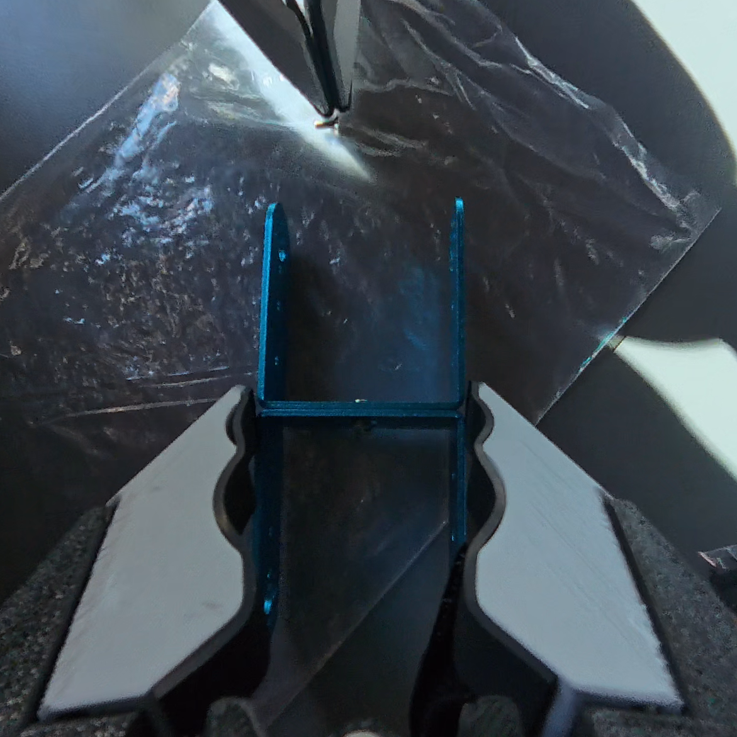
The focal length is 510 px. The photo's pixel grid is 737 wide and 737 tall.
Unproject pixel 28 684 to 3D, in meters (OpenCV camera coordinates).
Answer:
(-0.042, 0.039, 0.057)

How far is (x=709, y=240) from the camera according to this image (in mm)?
187

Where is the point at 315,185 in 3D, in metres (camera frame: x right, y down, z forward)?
(-0.018, -0.059, 0.182)

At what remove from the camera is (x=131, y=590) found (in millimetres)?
70

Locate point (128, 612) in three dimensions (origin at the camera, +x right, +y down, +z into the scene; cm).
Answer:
(-3.4, 3.5, 6.7)

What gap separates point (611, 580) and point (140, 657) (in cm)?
6.7

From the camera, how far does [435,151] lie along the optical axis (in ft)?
0.62

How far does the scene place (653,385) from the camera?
0.571ft

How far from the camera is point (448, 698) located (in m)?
0.14

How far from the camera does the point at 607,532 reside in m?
0.08

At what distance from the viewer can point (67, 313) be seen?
16.7cm

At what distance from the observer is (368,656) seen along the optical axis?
0.15 metres

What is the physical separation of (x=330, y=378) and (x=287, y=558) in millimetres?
60

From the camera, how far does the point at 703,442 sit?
0.17 meters

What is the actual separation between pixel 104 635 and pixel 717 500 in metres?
0.18
